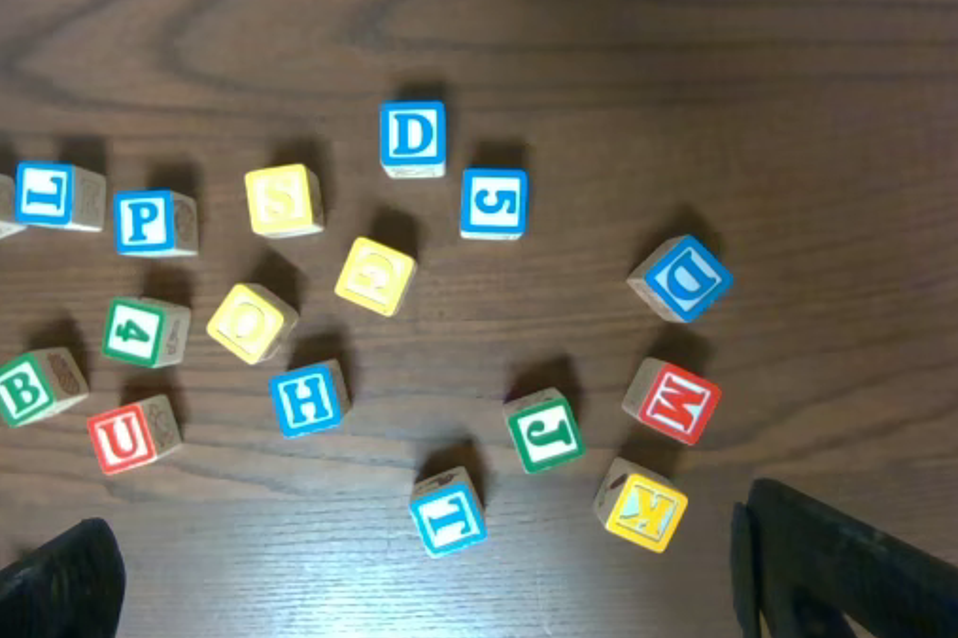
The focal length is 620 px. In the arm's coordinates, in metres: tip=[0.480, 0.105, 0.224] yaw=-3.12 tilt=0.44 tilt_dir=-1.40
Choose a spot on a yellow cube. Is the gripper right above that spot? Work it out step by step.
Yellow cube: at (380, 270)
Spot straight below the gripper: (444, 397)
Error right in the image ≈ -0.030 m
Error up in the image ≈ 0.063 m
Image right, in the arm's axes = (cos(yaw), sin(yaw)) = (cos(-3.12), sin(-3.12)) = (-1.000, -0.022)
Image up, in the arm's axes = (-sin(yaw), cos(yaw)) = (0.022, -1.000)
Move = error right · image right + error up · image up = -0.030 · (-1.000, -0.022) + 0.063 · (0.022, -1.000) = (0.031, -0.062) m
New position = tip + move = (0.480, 0.105) + (0.031, -0.062) = (0.511, 0.043) m
Distance to move = √(0.031² + (-0.062)²) = 0.069 m
Lined up (within 0.02 m)? 0.069 ≥ 0.02, so no
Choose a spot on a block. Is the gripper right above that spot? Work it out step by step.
Block: at (683, 280)
Spot straight below the gripper: (444, 397)
Error right in the image ≈ 0.110 m
Error up in the image ≈ 0.058 m
Image right, in the arm's axes = (cos(yaw), sin(yaw)) = (cos(-3.12), sin(-3.12)) = (-1.000, -0.022)
Image up, in the arm's axes = (-sin(yaw), cos(yaw)) = (0.022, -1.000)
Move = error right · image right + error up · image up = 0.110 · (-1.000, -0.022) + 0.058 · (0.022, -1.000) = (-0.109, -0.060) m
New position = tip + move = (0.480, 0.105) + (-0.109, -0.060) = (0.371, 0.045) m
Distance to move = √((-0.109)² + (-0.060)²) = 0.124 m
Lined up (within 0.02 m)? 0.124 ≥ 0.02, so no
